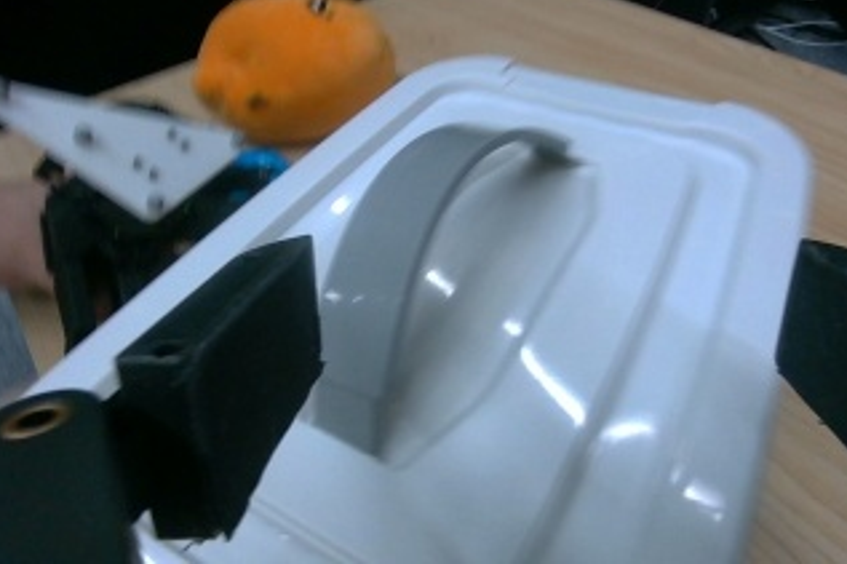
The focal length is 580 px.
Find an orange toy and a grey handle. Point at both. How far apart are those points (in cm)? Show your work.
Orange toy: at (297, 52), depth ≈ 39.7 cm
Grey handle: at (407, 196), depth ≈ 14.2 cm
Gap across the image ≈ 16.4 cm
Depth gap = 39.7 − 14.2 = 25.5 cm
Total distance = √(gap across the image² + depth gap²) = √(16.4² + 25.5²) = 30.3 cm
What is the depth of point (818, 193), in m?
0.389
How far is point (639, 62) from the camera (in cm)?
52.9
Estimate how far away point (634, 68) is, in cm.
52.2
